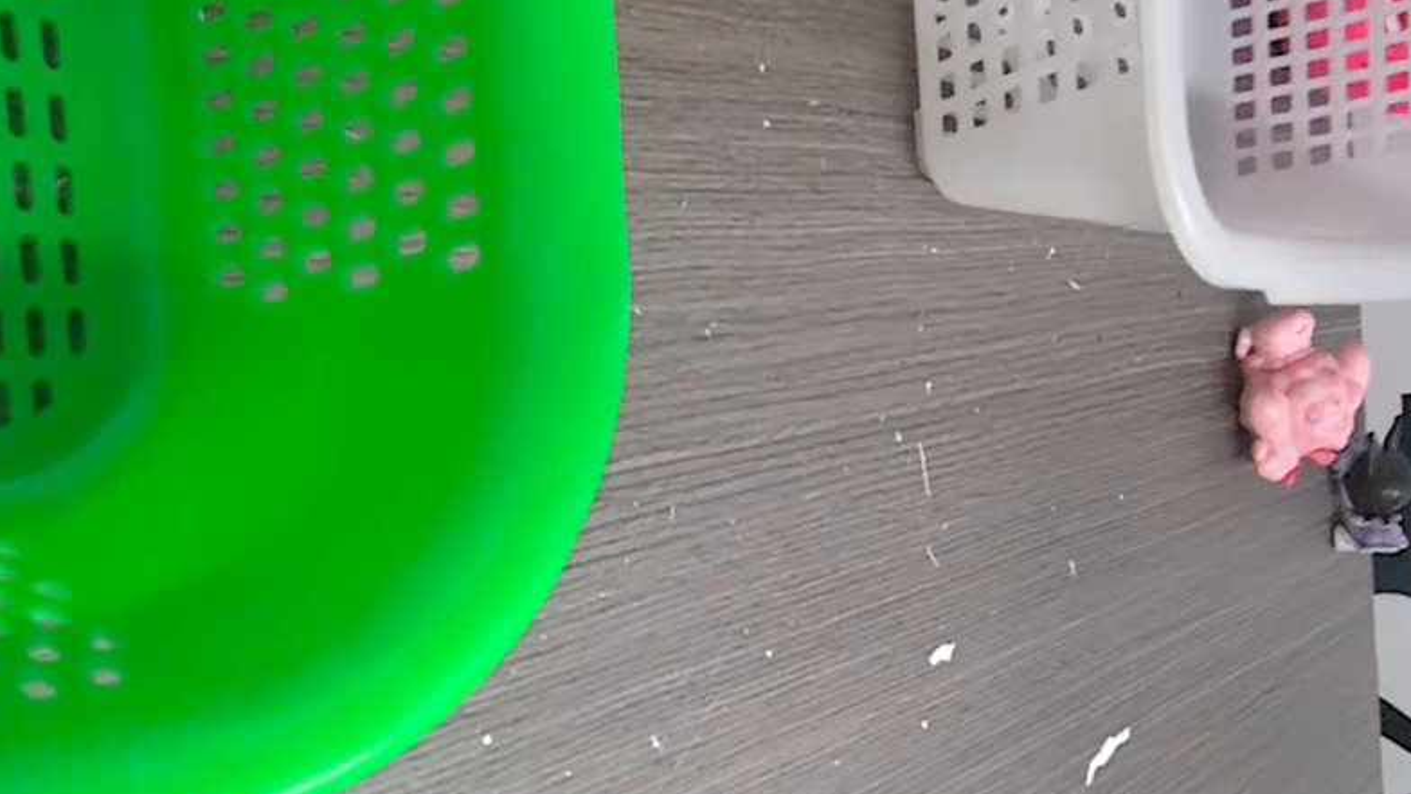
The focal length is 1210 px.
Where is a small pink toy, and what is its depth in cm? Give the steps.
Pixel: (1300, 400)
Edge pixels: (1238, 412), (1370, 371)
Size in the image = √((1370 − 1238)² + (412 − 371)²) = 138 px
Real size ≈ 6.2 cm
Depth = focal length × real size ÷ size in the image = 1210 × 6.2 ÷ 138 = 54.4 cm
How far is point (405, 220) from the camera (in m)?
0.186
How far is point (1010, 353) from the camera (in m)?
0.418
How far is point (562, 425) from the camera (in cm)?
17.0
